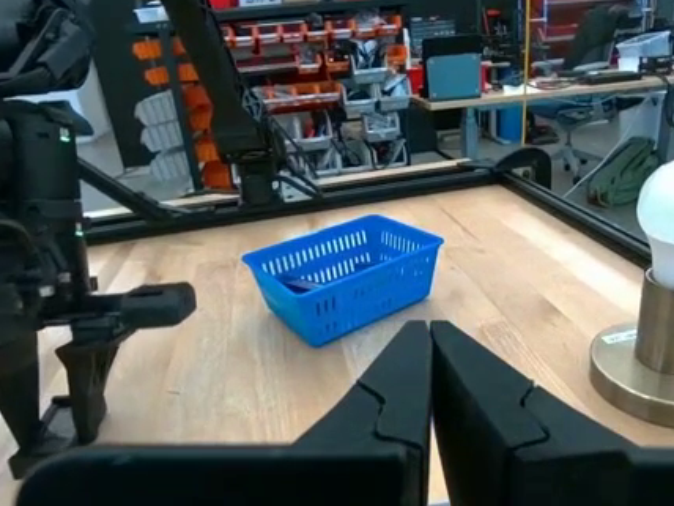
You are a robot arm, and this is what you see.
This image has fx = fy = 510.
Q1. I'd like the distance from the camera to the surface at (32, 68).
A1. 28.8 centimeters

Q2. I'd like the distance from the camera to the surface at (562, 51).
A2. 356.2 centimeters

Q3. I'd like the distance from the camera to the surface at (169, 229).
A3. 72.7 centimeters

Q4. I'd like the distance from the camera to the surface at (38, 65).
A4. 29.0 centimeters

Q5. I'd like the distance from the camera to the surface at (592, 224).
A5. 54.6 centimeters

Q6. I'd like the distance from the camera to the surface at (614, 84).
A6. 215.1 centimeters

